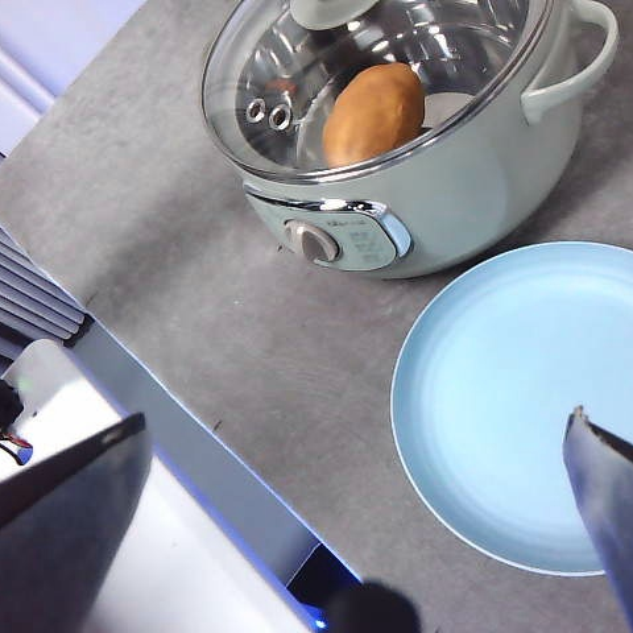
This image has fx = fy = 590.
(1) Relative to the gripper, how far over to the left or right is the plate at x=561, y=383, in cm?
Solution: Close to 12.5 centimeters right.
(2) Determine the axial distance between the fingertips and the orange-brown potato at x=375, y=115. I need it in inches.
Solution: Roughly 11.8 inches.
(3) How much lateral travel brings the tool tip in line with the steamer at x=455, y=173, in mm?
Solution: It comes to 55 millimeters right.
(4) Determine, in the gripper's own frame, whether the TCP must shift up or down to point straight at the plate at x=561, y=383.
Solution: You'd move down.
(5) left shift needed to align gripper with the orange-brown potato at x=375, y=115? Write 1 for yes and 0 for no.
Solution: 0
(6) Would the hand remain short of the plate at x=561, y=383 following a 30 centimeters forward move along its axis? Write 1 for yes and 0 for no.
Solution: 0
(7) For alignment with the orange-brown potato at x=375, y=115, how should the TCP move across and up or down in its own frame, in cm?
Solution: Shift 1.1 centimeters right and 5.3 centimeters up.
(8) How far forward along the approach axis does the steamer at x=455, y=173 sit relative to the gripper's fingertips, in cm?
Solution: Around 23.1 centimeters to go.
